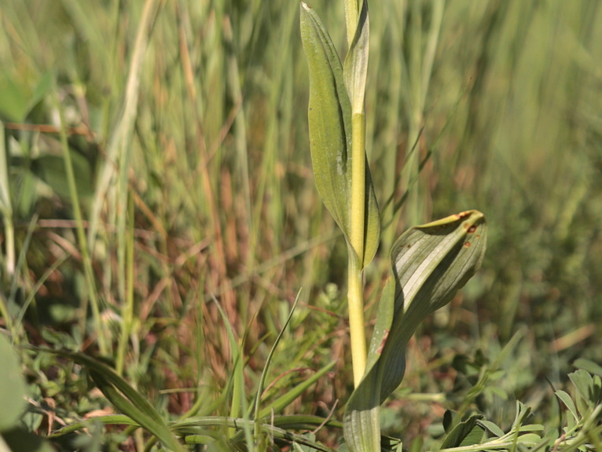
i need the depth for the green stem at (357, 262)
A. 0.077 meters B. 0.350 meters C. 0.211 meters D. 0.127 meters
C. 0.211 meters
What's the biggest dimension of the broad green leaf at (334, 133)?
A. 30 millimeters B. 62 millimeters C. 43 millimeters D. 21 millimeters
B. 62 millimeters
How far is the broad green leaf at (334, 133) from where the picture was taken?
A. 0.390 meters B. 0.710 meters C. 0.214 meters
C. 0.214 meters
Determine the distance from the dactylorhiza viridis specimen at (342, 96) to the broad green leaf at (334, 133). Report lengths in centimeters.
1.0 centimeters
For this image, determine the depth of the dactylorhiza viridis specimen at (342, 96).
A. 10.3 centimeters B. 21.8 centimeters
B. 21.8 centimeters
